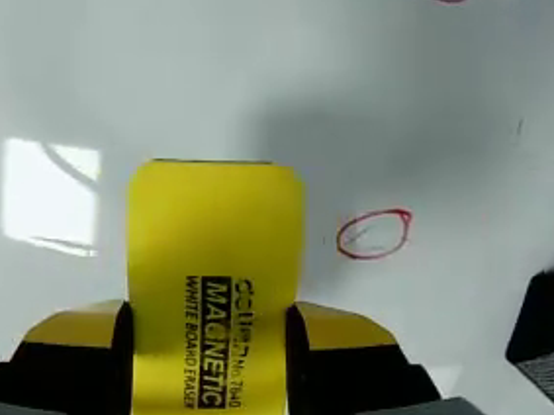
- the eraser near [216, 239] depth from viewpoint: 4.0in
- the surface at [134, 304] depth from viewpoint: 4.0in
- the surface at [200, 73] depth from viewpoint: 7.9in
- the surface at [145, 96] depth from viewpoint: 7.8in
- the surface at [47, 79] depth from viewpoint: 7.5in
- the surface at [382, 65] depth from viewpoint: 8.4in
